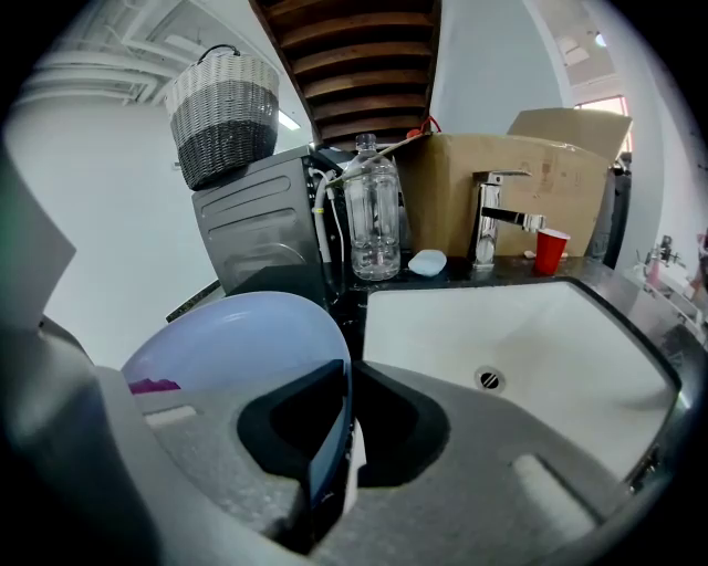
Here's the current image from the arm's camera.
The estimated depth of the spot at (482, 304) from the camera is 20.6 cm.
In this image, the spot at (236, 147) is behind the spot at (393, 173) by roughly 14.3 cm.
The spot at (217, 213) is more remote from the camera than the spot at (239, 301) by 29.5 cm.
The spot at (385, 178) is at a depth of 20.7 cm.
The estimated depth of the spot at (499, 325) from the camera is 16.8 cm.
